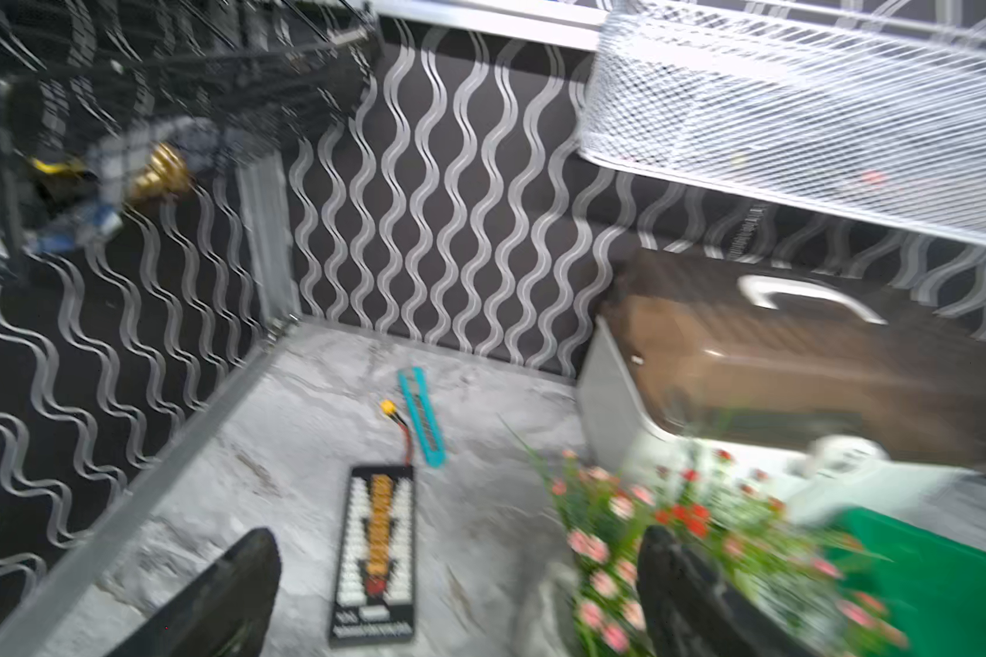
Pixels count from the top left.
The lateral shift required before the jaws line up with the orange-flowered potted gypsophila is 7.0 in right.
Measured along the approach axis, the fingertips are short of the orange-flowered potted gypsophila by 4.8 in.
